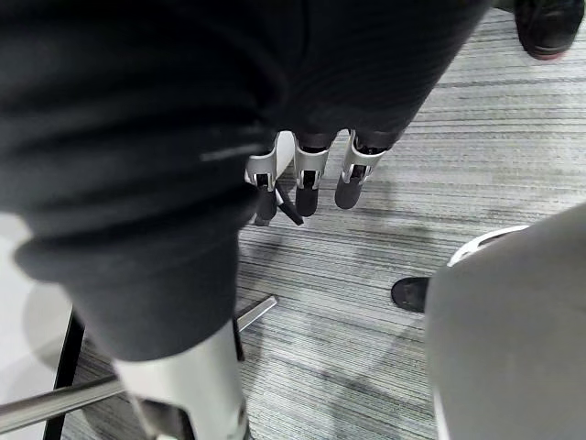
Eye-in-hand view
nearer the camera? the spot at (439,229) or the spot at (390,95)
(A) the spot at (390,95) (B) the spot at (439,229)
A
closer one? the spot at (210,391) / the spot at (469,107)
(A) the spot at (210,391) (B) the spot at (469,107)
A
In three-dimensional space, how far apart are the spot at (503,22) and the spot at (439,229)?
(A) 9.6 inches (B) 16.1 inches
B
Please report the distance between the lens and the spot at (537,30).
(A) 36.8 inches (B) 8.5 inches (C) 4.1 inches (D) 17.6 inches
D
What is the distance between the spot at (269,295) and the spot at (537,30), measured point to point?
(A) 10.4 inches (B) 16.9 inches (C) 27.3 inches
C
